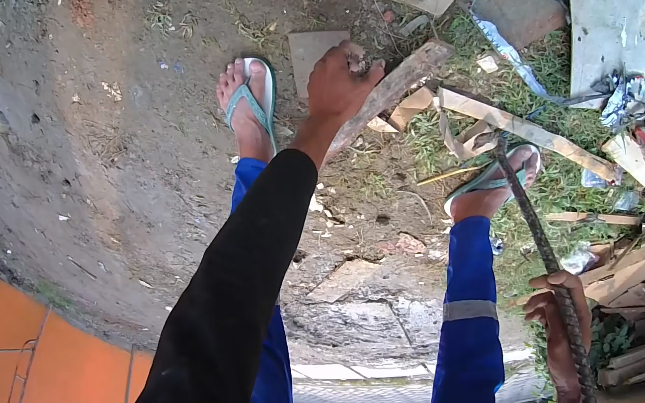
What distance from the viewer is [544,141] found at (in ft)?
1.63

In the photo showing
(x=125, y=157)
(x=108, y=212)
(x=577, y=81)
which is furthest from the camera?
(x=108, y=212)

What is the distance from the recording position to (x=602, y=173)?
0.47m

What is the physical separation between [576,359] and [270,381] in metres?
0.42

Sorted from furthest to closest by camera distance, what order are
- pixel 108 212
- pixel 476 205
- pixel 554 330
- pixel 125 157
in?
1. pixel 108 212
2. pixel 125 157
3. pixel 476 205
4. pixel 554 330

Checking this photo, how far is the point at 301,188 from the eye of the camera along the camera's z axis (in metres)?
0.35

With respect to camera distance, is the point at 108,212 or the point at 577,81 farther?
the point at 108,212

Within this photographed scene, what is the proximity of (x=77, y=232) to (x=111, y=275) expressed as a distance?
434mm

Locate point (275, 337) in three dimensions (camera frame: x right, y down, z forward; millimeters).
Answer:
(-80, 226, 473)

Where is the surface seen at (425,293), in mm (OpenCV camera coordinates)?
(434, 387, 1203)

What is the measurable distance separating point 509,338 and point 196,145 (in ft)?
7.12

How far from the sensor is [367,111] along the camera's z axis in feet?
1.71

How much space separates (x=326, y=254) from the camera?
103.3 cm

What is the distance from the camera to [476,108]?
1.654 ft

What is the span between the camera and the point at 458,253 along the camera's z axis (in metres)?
0.57

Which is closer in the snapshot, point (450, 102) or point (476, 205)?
point (450, 102)

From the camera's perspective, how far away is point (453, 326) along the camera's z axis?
46.4cm

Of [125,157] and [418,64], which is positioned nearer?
[418,64]

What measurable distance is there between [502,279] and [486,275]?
23.21 inches

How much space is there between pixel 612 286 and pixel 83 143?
196.8cm

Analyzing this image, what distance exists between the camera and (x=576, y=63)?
341mm

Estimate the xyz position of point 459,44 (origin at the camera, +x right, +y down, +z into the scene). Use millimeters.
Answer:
(229, -273, 435)

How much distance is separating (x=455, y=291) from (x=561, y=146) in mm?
383
